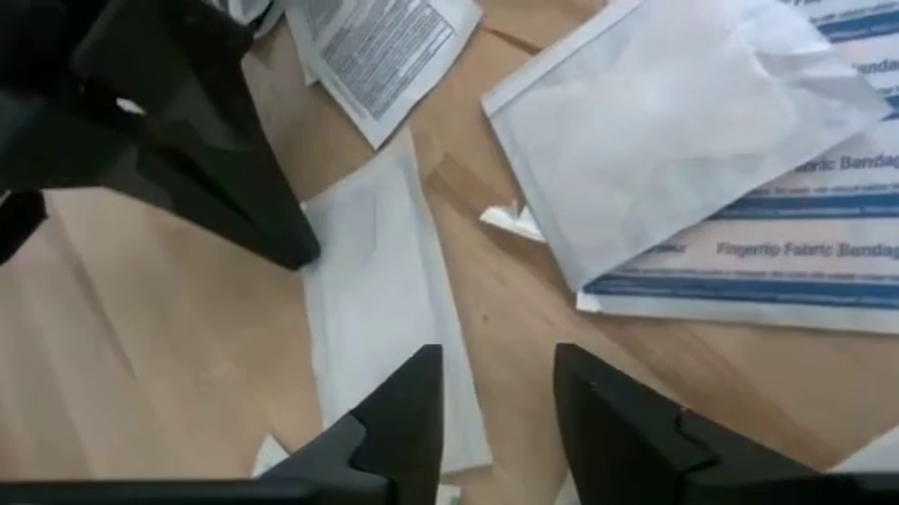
If the image is rotated 180 degrees, which side of the plain white packet seen at <376, 281> does the thin white packet seen at <695, 93> end up on: right or left?
A: right B: left
Answer:
B
Suppose the photo is turned upside down. Does the plain white packet seen at <376, 281> end up nearer the bottom than the thin white packet seen at <695, 93>?
A: no B: yes
Answer:
A
If a zoomed-in crop is centered on the thin white packet seen at <695, 93> and I want it on the plain white packet seen at <376, 281> instead, which way do I slide the crop, left or right?
A: left B: right
Answer:
A
